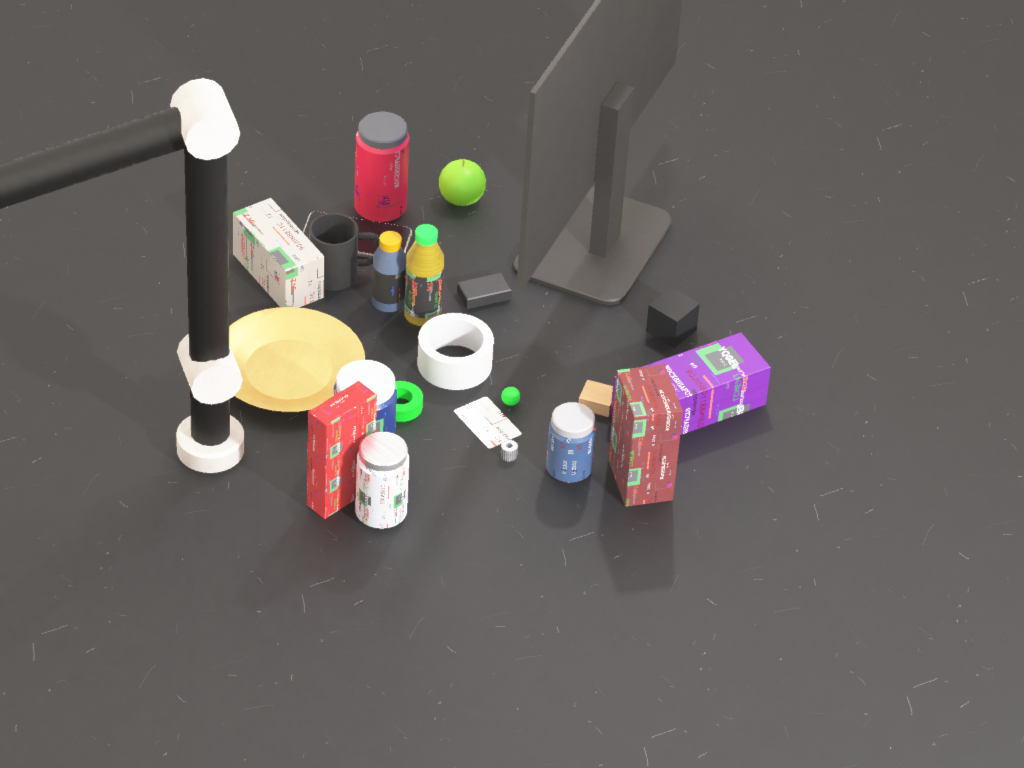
**What's the distance from my viewpoint to the spot at pixel <617, 439>? Roughly is fine.**
16 feet

**Work out how far the gear @ <508, 450> is from the bottle @ <389, 273>. Roughly is fine.**
1 foot

**How far is the bottle @ <389, 273> from where the picture was taken? Roughly is fine.**
17 feet

**What's the straight distance from the jar @ <571, 442> over to the spot at pixel <736, 383>? Roughly is fine.**
1 foot

**Tell me the distance from the viewpoint to the jar @ <571, 442>. Roughly is fine.**
16 feet

**How far off is the spot at pixel <585, 240> from the spot at pixel <817, 268>? Roughly is fine.**
1 foot

**Judging from the image, how far is the spot at pixel <126, 421> from the spot at pixel <180, 161>? Roughly is fine.**
2 feet

**distance from camera to the gear @ <508, 450>? Roughly is fine.**
16 feet

